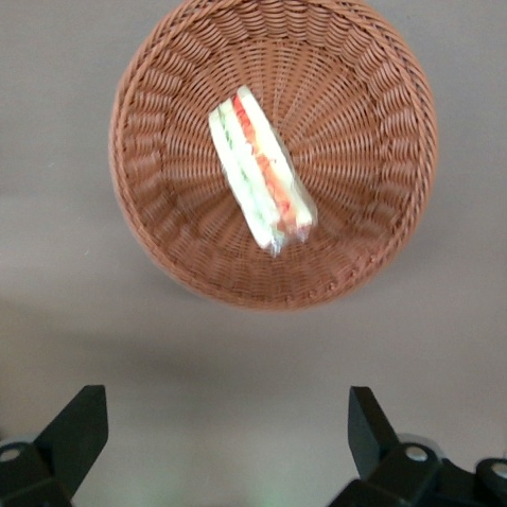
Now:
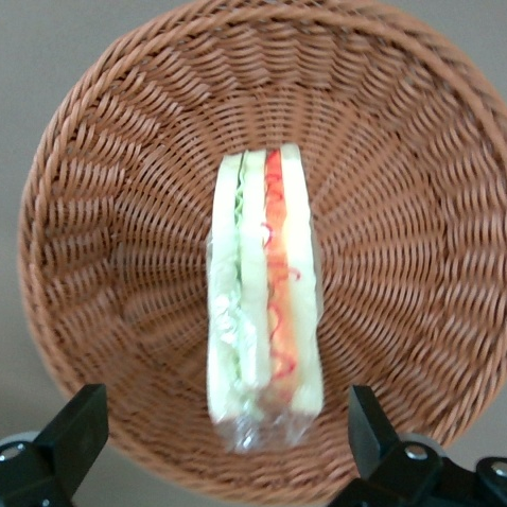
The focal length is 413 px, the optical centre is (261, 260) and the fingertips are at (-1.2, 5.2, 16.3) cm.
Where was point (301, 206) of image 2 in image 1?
[263, 122]
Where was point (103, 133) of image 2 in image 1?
[137, 136]
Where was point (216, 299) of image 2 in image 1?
[239, 194]
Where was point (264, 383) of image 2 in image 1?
[278, 219]
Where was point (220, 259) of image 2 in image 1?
[231, 173]
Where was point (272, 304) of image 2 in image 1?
[267, 182]
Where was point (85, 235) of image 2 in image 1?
[157, 200]
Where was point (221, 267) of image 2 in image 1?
[234, 177]
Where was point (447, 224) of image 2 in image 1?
[380, 118]
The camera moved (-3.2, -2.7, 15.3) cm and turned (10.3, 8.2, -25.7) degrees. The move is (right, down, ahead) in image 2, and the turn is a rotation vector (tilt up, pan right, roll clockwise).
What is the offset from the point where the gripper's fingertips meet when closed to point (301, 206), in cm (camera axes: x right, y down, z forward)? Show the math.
Match in image 1: (263, 122)
Lens distortion: small
Corrected for the turn = (263, 122) rotated by (-10.3, -8.2, 25.7) degrees = (248, 199)
Shift in x = 248 − 301 = -53 px
Pixels from centre = 248 − 261 = -13 px
Depth = (focal length × move right − pixels from centre × move ahead) ÷ shift = (413 × (-3.2) − (-13) × 15.3) ÷ (-53) = (-1321.6 − (-198.9)) ÷ (-53) = -1122.7 ÷ (-53) = 21.2 cm
Right of the camera = (x − centre x) × depth ÷ focal length = (301 − 261) × 21.2 ÷ 413 = 2.1 cm
Down from the camera = (y − centre y) × depth ÷ focal length = (206 − 260) × 21.2 ÷ 413 = -2.8 cm
Offset = (right, down, depth) − fingertips = (2.1, -2.8, 21.2) − (-1.2, 5.2, 16.3) = (3.3, -8.0, 4.9) cm
Between the fingers? no
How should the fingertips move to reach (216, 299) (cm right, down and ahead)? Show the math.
Match in image 1: (239, 194)
Lens distortion: small
Corrected for the turn = (239, 194) rotated by (-10.3, -8.2, 25.7) degrees = (196, 250)
Shift in y = 250 − 299 = -49 px
Pixels from centre = 250 − 260 = -10 px
Depth = (focal length × move down − pixels from centre × move ahead) ÷ shift = (413 × (-2.7) − (-10) × 15.3) ÷ (-49) = (-1115.1 − (-153)) ÷ (-49) = -962.1 ÷ (-49) = 19.6 cm
Right of the camera = (x − centre x) × depth ÷ focal length = (216 − 261) × 19.6 ÷ 413 = -2.1 cm
Down from the camera = (y − centre y) × depth ÷ focal length = (299 − 260) × 19.6 ÷ 413 = 1.9 cm
Offset = (right, down, depth) − fingertips = (-2.1, 1.9, 19.6) − (-1.2, 5.2, 16.3) = (-0.9, -3.3, 3.3) cm
Between the fingers? no
